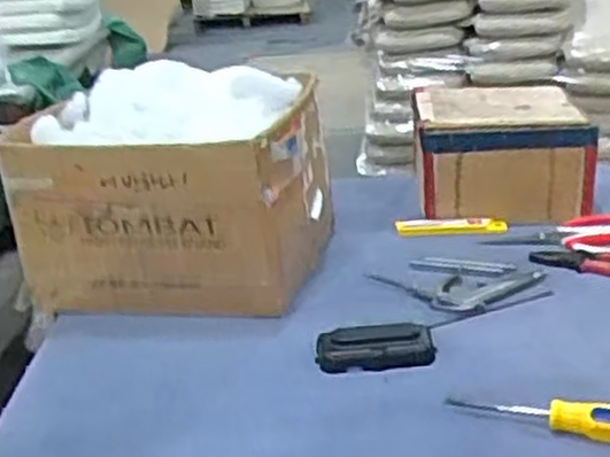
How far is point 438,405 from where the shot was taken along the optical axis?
75.0 cm

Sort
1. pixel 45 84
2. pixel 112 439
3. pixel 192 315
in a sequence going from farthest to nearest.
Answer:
1. pixel 45 84
2. pixel 192 315
3. pixel 112 439

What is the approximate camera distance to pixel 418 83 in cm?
199.8

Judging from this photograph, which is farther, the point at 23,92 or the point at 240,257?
the point at 23,92

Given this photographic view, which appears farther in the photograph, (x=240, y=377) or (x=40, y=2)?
(x=40, y=2)

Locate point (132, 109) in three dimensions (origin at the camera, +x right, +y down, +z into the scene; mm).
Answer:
(-180, -124, 908)

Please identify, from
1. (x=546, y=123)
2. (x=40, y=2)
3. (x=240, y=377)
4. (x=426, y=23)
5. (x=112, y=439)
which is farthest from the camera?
(x=40, y=2)

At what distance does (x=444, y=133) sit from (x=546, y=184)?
0.16 meters

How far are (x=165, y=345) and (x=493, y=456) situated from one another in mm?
367

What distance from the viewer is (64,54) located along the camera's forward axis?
2764 mm

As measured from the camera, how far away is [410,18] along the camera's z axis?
1.96 metres

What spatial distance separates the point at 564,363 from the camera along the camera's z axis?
0.82m

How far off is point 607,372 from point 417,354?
179 mm

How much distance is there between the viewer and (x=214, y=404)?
2.563 feet

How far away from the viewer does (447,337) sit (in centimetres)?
84.6

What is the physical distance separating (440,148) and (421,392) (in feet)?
1.25

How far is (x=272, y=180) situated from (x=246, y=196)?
3.2 centimetres

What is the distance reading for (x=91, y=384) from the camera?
2.730 ft

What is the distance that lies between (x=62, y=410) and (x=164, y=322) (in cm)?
17.2

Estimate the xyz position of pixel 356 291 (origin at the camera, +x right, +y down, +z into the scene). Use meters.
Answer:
(0.056, 0.068, 0.940)

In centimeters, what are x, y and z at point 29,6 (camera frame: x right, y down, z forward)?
(-81.7, -65.9, 258.5)

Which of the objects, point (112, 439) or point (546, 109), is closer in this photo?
point (112, 439)

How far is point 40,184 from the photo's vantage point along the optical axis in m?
0.89
